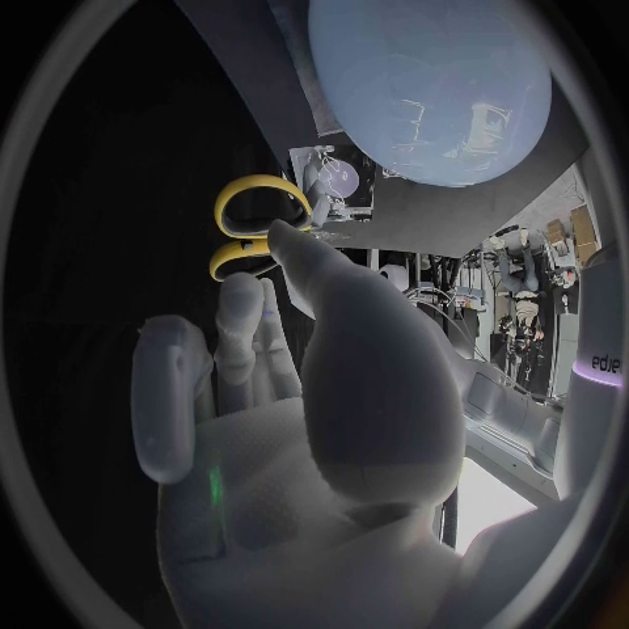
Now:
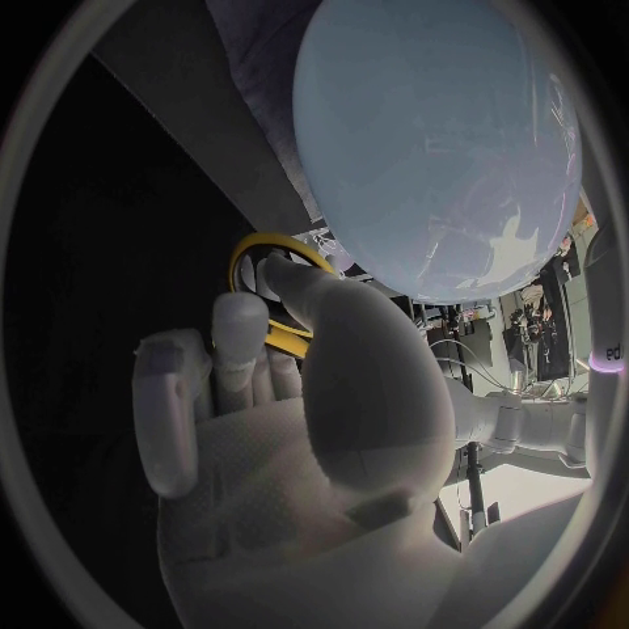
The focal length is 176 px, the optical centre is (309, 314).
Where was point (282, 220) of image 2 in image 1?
[290, 129]
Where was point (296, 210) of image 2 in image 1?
[305, 121]
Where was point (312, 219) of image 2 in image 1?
[319, 132]
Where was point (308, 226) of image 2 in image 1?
[314, 139]
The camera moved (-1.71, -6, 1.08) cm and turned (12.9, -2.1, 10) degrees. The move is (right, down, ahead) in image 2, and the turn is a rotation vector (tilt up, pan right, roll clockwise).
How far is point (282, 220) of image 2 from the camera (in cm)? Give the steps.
In image 1: (290, 129)
Lens distortion: too large to triangulate
Depth ≈ 27.6 cm
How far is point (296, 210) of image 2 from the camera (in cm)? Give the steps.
In image 1: (305, 121)
Lens distortion: too large to triangulate
Depth ≈ 26.0 cm
